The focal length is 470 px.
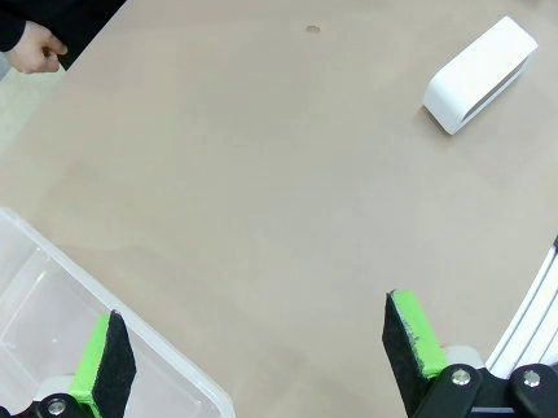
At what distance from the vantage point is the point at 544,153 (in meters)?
0.466

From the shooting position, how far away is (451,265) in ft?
1.486

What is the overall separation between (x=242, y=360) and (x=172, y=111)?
0.284 metres

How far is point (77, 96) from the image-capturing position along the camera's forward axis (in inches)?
21.02

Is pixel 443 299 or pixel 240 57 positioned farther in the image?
pixel 240 57

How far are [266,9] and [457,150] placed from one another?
28.0 cm

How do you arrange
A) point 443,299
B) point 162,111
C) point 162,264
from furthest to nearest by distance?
point 162,111, point 162,264, point 443,299

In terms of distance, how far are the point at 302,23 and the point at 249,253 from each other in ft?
0.901

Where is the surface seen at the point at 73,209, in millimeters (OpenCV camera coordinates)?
(-236, 2, 502)

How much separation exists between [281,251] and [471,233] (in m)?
0.198

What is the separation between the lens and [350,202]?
0.476 meters

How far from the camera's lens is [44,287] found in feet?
1.605

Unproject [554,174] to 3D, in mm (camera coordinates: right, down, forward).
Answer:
(309, -34, 459)

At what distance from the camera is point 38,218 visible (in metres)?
0.503

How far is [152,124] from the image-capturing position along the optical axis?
51.5 centimetres

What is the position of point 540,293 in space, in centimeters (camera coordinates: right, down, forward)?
(36.4, 11.9, 57.4)

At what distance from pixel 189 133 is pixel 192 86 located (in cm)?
6.0

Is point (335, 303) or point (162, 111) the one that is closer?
point (335, 303)

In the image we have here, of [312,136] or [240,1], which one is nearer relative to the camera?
[312,136]

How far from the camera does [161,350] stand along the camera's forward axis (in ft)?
1.260

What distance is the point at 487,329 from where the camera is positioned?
0.435m

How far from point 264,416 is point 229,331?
0.307 ft

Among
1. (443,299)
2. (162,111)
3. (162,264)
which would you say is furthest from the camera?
(162,111)
